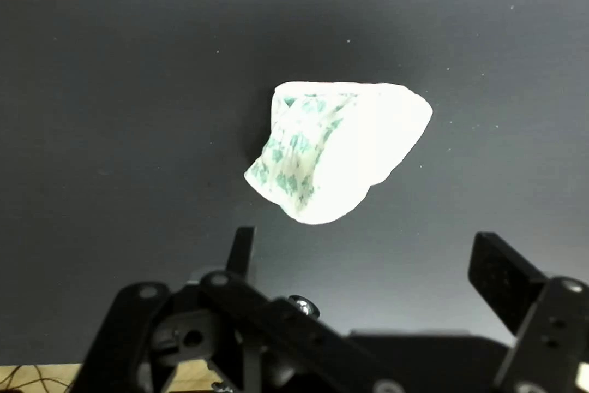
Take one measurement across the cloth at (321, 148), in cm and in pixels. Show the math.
Physical span ~ 14.5 cm
Opposite edges: (279, 205), (369, 84)
Span in the image = sqrt((369 - 279)**2 + (205 - 84)**2) = 151 px
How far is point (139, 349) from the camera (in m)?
0.09
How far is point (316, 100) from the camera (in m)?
0.37
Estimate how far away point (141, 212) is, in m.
0.48
